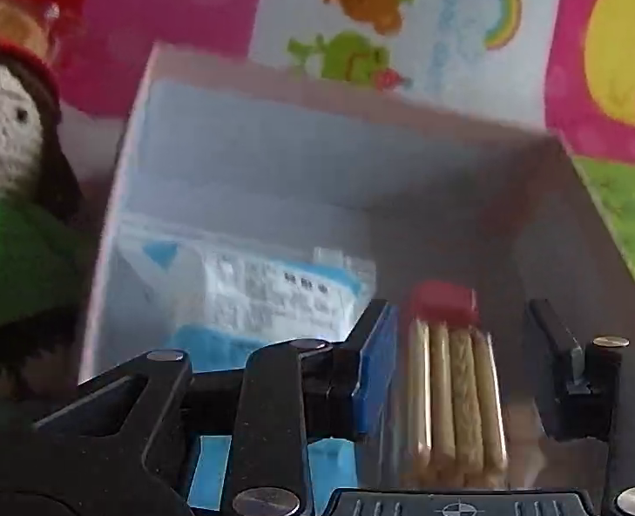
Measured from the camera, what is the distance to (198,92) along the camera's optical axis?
0.26m

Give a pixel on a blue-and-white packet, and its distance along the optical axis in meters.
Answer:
(253, 288), 0.210 meters

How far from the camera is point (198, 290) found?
0.20 metres

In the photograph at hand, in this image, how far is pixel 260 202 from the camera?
11.92 inches

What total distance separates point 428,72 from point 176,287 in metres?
0.25

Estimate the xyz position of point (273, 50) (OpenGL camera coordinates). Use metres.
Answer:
(-0.027, 0.117, -0.362)

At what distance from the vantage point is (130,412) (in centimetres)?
8.4

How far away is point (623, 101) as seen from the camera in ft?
1.43

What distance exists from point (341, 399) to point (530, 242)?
0.780 feet

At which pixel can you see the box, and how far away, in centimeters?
(212, 103), 26.8 centimeters

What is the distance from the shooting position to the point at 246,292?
207 mm

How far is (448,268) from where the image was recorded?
0.31 metres

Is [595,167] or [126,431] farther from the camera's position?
[595,167]

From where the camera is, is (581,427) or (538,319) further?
(538,319)

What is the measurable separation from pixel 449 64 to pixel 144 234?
0.25m

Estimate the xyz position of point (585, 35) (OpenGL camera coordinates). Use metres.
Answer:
(0.188, 0.157, -0.414)

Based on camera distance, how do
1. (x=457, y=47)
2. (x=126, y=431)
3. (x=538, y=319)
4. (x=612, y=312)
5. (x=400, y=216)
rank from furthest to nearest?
(x=457, y=47), (x=400, y=216), (x=612, y=312), (x=538, y=319), (x=126, y=431)

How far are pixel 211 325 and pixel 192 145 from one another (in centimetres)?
11.2

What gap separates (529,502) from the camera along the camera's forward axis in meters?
0.06

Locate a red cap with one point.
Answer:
(443, 302)
